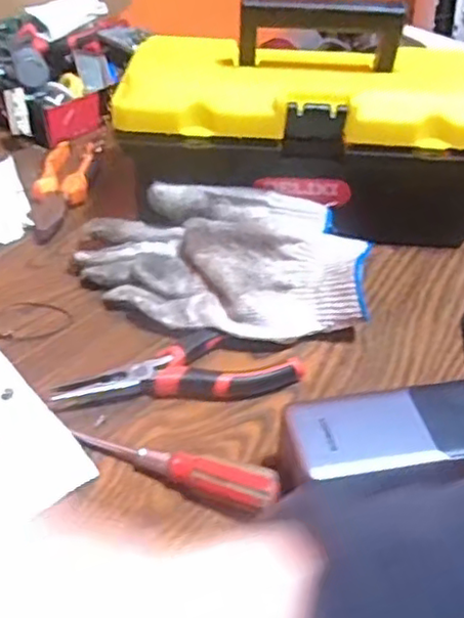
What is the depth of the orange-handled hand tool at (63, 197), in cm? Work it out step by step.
Edges: (71, 144), (37, 241)
True size across the view ≈ 9.0 cm
Size in pixels = sqrt((71 - 37)^2 + (241 - 144)^2) = 103 px
Focal length ≈ 670 px
Depth = focal length * true size / size in pixels = 670 * 9.0 / 103 = 58.5 cm
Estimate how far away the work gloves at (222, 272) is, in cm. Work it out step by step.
Edges: (73, 253), (364, 288)
True size across the view ≈ 21.4 cm
Size in pixels = sqrt((364 - 73)^2 + (288 - 253)^2) = 293 px
Depth = focal length * true size / size in pixels = 670 * 21.4 / 293 = 48.9 cm
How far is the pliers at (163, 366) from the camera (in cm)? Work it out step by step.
Edges: (57, 387), (305, 376)
True size across the view ≈ 16.2 cm
Size in pixels = sqrt((305 - 57)^2 + (387 - 376)^2) = 248 px
Depth = focal length * true size / size in pixels = 670 * 16.2 / 248 = 43.8 cm
